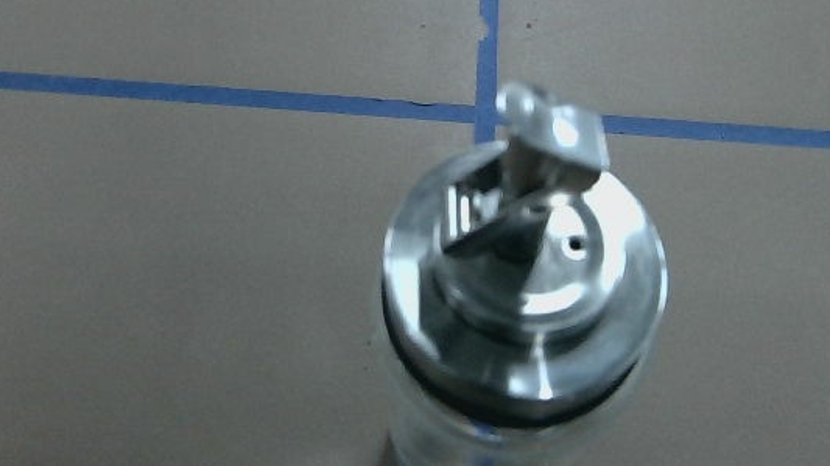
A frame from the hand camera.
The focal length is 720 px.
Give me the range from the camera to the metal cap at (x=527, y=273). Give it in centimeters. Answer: In this image, the depth of the metal cap at (x=527, y=273) is roughly 12.5 cm.
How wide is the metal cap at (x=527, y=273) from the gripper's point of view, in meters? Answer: The metal cap at (x=527, y=273) has a width of 0.052 m.
